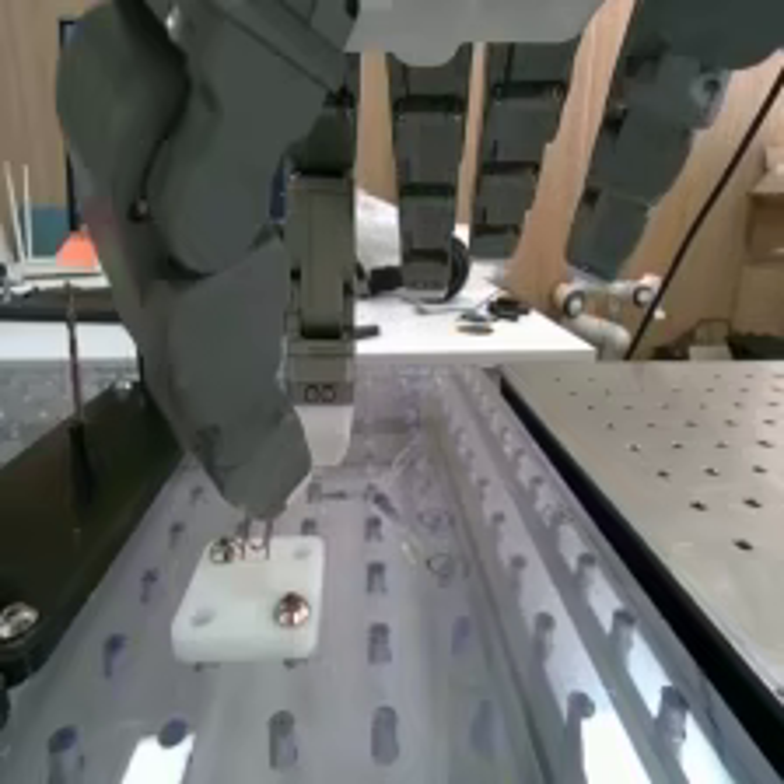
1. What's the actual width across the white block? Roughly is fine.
0.04 metres
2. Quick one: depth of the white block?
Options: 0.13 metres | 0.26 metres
0.13 metres
